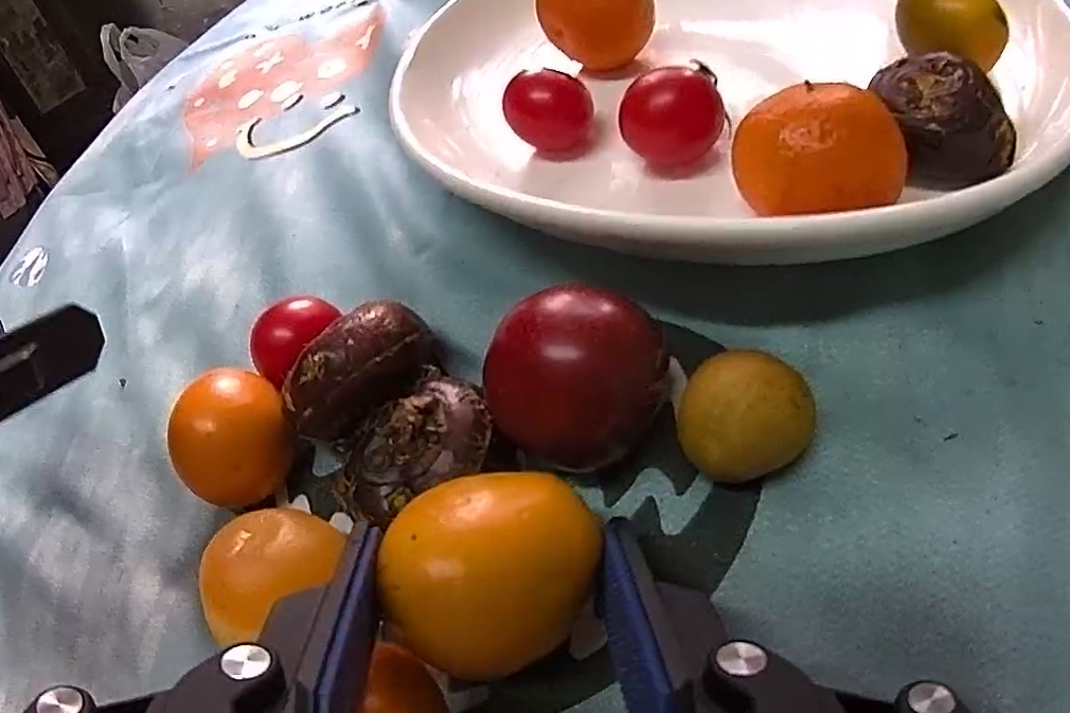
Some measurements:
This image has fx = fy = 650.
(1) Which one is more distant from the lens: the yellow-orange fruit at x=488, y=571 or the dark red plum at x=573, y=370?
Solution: the dark red plum
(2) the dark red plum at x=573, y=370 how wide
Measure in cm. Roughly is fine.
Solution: 4 cm
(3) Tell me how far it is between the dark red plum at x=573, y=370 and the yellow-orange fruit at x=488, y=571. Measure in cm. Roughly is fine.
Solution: 4 cm
